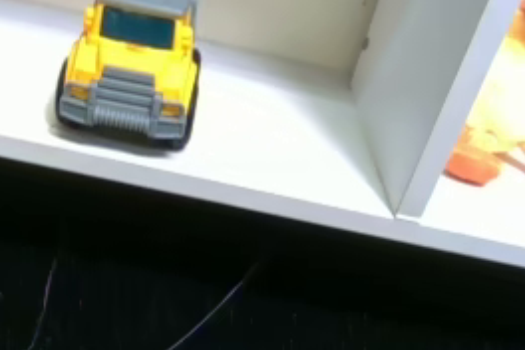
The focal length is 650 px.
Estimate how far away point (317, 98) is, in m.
0.404
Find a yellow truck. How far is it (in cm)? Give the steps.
Pixel: (134, 64)
Edge pixels: (83, 35), (199, 61)
Size in pixels = √((199 − 83)² + (61 − 35)²) = 119 px
True size ≈ 5.3 cm
Distance from the camera = focal length × true size ÷ size in pixels = 650 × 5.3 ÷ 119 = 28.9 cm
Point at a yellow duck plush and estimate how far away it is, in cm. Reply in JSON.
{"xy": [510, 122], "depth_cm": 35.1}
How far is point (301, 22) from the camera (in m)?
0.437
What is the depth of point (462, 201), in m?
0.323
